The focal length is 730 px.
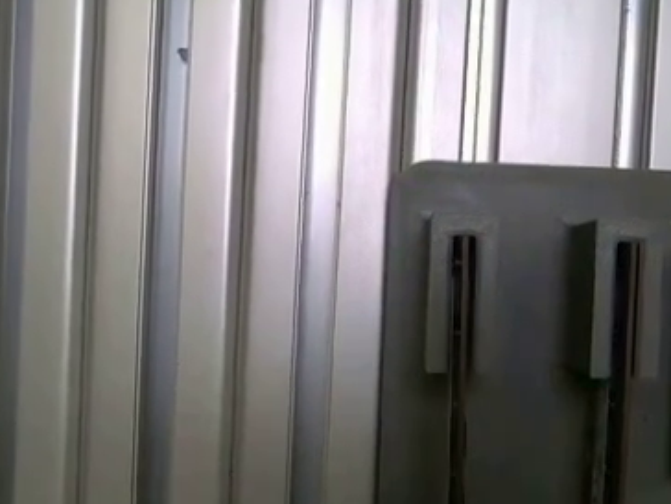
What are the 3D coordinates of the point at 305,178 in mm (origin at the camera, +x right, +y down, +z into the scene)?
(-7, -18, 188)

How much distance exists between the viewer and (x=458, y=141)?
0.18 meters

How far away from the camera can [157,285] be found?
0.19 meters

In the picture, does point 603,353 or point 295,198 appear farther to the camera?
point 295,198

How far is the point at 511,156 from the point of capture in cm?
18.4

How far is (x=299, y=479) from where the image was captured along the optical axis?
7.30 inches

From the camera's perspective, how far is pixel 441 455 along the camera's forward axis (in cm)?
17.5

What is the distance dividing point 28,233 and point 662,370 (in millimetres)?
162

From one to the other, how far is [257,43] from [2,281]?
0.290 feet

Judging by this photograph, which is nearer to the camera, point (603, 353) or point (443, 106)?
point (603, 353)

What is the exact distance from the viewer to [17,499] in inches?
7.50

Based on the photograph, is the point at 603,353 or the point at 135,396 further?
the point at 135,396

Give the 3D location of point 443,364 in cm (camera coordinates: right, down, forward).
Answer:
(2.5, 2.6, 16.7)

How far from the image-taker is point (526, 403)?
17.3cm

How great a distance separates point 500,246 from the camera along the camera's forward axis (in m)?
0.17

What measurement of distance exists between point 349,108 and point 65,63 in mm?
72

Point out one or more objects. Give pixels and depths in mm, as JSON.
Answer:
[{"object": "ram", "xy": [458, 392], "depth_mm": 163}]

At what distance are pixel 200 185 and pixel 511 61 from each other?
0.278ft
